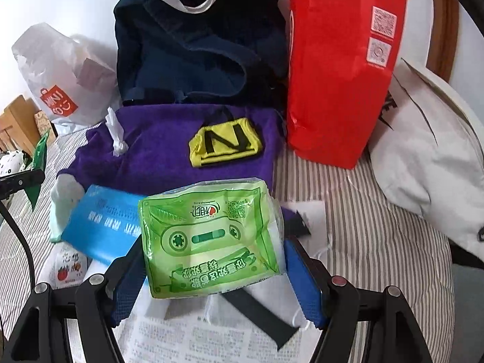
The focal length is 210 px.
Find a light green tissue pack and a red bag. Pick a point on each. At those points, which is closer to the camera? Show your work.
Light green tissue pack: at (210, 237), depth: about 10.1 cm
Red bag: at (346, 84), depth: about 18.0 cm
Compare the depths: 10.1 < 18.0
Closer to the camera: light green tissue pack
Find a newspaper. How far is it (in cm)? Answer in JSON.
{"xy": [190, 356], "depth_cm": 15.1}
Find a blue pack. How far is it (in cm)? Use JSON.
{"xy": [103, 227], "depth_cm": 19.2}
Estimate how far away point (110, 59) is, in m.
0.445
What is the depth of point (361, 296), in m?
0.060
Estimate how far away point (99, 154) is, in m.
0.343
